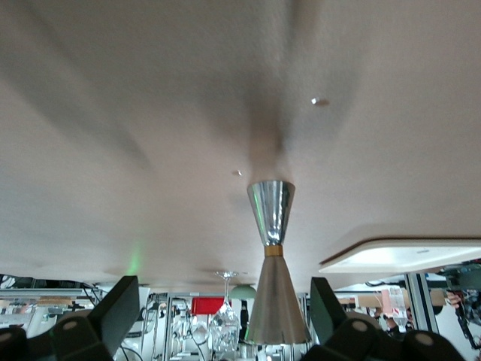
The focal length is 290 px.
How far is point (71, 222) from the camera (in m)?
0.346
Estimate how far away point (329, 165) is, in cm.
20.6
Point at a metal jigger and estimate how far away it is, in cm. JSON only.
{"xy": [276, 323], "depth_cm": 18.6}
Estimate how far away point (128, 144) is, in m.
0.180
